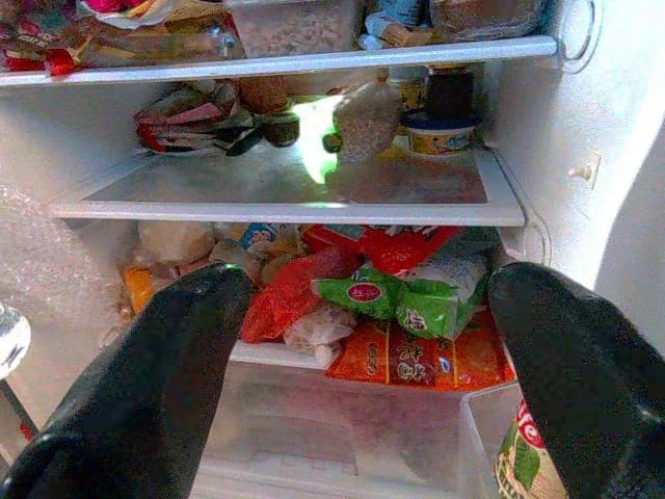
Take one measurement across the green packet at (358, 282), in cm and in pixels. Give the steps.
Actual span ≈ 5.8 cm
Opposite edges: (349, 309), (365, 266)
Span in the image = √((365 − 349)² + (309 − 266)²) = 46 px
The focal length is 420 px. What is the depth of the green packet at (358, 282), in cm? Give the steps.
Distance = focal length × actual span / span in the image = 420 × 5.8 / 46 = 53.0 cm
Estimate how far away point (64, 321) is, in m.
0.501
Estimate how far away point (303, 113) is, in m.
0.672
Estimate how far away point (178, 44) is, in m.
0.385
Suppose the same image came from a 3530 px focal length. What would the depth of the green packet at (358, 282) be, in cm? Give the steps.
Distance = focal length × actual span / span in the image = 3530 × 5.8 / 46 = 445.1 cm
